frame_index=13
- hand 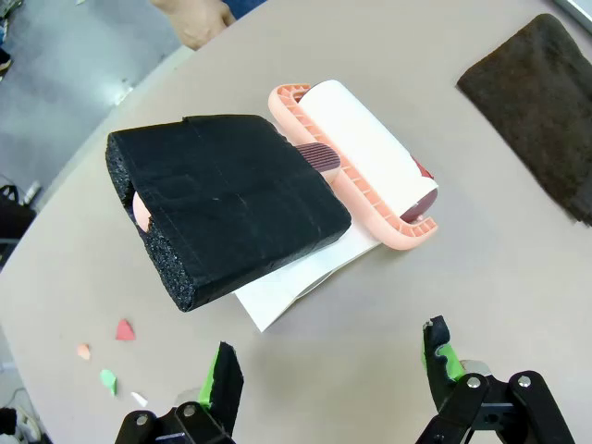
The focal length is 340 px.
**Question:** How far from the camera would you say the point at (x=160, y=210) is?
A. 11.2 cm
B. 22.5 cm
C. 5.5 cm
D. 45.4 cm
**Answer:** A.

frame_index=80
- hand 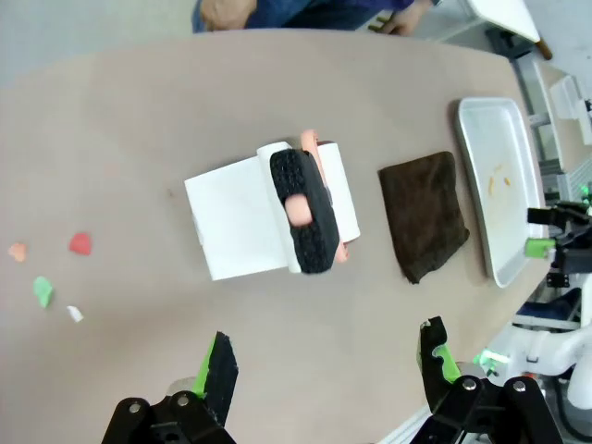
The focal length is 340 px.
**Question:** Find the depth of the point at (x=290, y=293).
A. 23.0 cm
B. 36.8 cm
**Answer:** B.

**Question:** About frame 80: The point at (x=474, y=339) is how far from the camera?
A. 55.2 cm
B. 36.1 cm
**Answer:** A.

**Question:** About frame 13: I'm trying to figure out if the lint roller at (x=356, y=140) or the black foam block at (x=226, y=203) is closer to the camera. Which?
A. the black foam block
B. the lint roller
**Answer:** A.

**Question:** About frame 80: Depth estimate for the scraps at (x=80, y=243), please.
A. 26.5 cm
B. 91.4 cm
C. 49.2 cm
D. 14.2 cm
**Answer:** A.

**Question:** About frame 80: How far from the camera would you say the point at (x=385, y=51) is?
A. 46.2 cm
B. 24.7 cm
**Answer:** A.

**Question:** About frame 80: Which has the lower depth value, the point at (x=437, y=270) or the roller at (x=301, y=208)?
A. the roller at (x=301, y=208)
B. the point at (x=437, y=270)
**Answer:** A.

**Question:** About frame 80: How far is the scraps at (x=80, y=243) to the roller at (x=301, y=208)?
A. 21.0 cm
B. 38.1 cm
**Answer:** A.

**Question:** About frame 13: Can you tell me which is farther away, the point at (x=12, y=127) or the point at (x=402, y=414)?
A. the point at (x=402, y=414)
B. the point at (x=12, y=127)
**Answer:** B.

